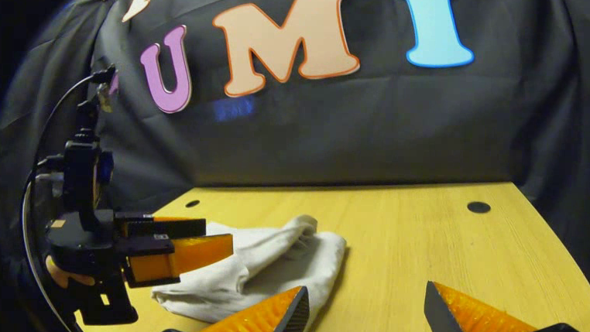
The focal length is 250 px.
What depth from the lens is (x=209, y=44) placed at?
2.093 feet

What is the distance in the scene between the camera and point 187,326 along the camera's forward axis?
288 millimetres

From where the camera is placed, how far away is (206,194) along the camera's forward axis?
94.8 centimetres

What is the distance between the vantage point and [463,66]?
437mm

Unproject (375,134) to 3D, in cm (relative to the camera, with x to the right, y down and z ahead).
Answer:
(20.3, -9.5, 60.4)

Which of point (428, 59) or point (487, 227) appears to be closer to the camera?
point (487, 227)

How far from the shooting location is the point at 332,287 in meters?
0.334

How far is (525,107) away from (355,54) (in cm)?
44.6

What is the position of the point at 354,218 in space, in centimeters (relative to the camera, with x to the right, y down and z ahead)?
(12.9, 13.3, 52.6)

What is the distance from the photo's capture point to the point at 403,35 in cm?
48.3

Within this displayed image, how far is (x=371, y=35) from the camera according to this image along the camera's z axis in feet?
1.695

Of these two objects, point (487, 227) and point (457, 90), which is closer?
point (487, 227)

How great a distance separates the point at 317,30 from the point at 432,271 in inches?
25.60

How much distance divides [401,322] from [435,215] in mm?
297

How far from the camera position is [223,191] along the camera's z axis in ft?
3.055

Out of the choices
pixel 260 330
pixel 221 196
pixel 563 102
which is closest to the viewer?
pixel 260 330

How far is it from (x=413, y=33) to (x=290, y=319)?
0.642m
